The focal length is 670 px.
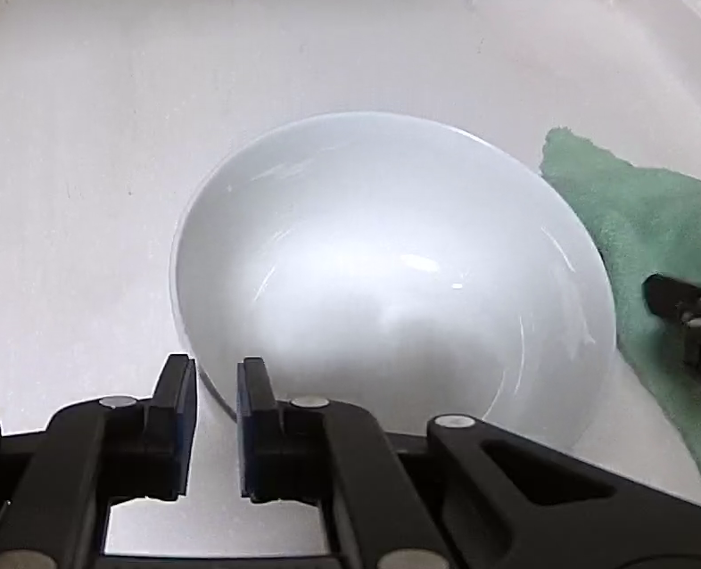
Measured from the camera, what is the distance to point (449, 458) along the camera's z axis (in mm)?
88

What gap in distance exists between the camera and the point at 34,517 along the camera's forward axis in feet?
0.218

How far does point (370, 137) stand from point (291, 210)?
0.144 feet

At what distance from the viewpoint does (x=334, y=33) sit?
1.344ft

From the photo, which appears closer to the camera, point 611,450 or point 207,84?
point 611,450

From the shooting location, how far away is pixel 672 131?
0.417 meters

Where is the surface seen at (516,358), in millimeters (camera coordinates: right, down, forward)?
(69, 31, 268)

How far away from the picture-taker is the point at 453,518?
0.277 ft

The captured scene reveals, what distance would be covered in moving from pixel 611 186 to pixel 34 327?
0.995 ft

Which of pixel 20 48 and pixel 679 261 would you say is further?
pixel 20 48

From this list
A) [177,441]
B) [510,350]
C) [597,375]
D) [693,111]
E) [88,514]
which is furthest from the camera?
[693,111]

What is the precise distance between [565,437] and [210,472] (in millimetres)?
130

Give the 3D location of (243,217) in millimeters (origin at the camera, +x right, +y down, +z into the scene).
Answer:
(-41, -26, 253)

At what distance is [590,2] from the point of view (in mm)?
488

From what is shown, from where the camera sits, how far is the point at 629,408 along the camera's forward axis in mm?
292

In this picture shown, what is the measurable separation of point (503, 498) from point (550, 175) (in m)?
0.310

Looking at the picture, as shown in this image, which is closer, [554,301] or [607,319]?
[607,319]

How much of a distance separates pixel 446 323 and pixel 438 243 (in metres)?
0.034

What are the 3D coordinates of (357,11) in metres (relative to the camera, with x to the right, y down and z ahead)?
(0.009, -0.184, 0.428)

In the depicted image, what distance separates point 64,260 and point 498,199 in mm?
193

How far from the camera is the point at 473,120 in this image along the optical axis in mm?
382

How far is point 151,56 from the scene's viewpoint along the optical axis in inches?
14.55

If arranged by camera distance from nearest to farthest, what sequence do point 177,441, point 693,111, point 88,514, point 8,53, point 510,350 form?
point 88,514
point 177,441
point 510,350
point 8,53
point 693,111
